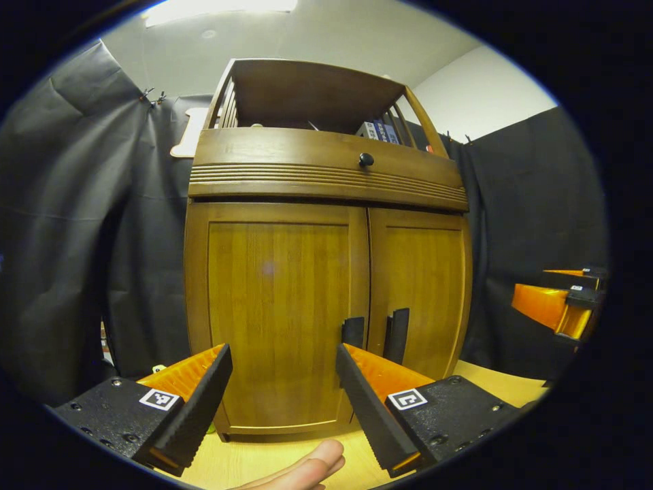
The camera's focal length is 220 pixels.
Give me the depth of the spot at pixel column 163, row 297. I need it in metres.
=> around 0.54 m
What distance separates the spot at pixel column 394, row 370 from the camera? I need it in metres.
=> around 0.10 m
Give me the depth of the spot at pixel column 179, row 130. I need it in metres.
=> around 0.59 m
